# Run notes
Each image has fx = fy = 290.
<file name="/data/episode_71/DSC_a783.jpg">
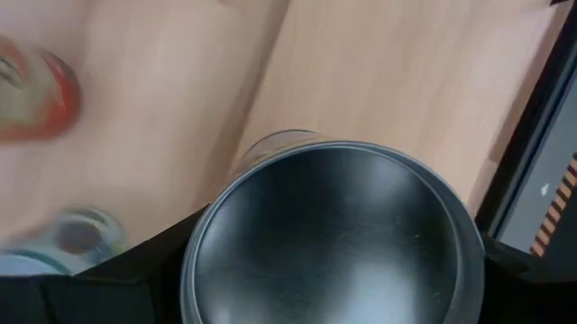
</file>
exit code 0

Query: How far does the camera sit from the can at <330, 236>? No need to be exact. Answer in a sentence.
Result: The depth is 7 cm.
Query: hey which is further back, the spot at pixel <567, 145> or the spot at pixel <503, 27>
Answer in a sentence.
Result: I'd go with the spot at pixel <567, 145>.
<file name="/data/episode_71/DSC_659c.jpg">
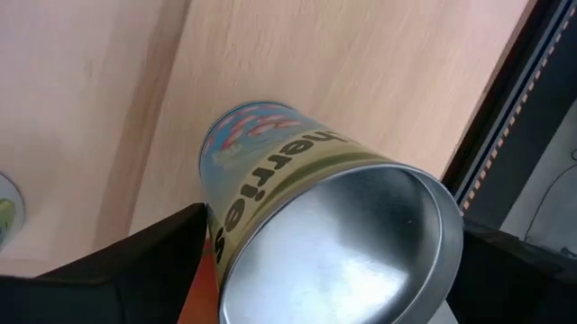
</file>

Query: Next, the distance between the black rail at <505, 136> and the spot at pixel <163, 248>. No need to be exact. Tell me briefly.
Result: roughly 31 cm
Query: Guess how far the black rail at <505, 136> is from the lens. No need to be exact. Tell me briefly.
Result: Maybe 27 cm.
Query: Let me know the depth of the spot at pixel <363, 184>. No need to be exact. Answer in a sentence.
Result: The depth is 8 cm.
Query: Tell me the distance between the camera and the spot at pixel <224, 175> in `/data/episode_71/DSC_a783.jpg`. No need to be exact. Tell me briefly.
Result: Estimated at 24 cm.
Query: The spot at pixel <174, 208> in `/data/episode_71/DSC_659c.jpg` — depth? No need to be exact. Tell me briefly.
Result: Depth: 15 cm.
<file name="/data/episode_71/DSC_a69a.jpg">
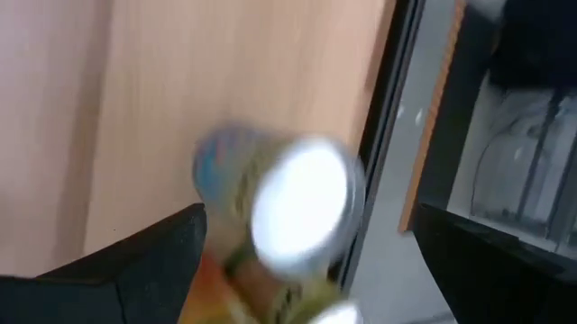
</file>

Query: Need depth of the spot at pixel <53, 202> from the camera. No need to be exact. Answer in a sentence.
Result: I'd say 20 cm.
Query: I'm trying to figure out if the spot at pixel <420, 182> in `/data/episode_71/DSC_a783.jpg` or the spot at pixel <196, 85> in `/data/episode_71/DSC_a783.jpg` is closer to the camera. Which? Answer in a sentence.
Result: The closer one is the spot at pixel <420, 182> in `/data/episode_71/DSC_a783.jpg`.
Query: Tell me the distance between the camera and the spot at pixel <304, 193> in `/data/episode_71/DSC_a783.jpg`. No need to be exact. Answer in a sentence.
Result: I'd estimate 7 cm.
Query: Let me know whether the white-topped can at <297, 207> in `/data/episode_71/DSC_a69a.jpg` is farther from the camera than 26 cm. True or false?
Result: false
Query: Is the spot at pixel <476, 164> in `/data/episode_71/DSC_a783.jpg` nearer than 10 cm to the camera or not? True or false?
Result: false
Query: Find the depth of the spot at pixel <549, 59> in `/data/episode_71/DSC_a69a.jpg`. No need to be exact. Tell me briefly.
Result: Maybe 169 cm.
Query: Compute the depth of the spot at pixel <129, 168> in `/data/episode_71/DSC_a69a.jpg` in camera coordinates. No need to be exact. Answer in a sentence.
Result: It's about 18 cm away.
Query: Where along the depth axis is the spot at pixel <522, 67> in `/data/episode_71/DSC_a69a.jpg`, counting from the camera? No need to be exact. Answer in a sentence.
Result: It's 179 cm away.
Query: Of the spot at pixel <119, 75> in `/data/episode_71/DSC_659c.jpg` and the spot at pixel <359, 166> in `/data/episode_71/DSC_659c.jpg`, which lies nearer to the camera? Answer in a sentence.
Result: The nearer one is the spot at pixel <359, 166> in `/data/episode_71/DSC_659c.jpg`.
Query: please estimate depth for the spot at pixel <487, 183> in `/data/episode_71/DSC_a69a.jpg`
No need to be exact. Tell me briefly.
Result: Around 209 cm.
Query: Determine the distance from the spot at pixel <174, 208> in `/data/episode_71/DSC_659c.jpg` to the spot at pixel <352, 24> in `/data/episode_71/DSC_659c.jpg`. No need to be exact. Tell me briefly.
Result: About 13 cm apart.
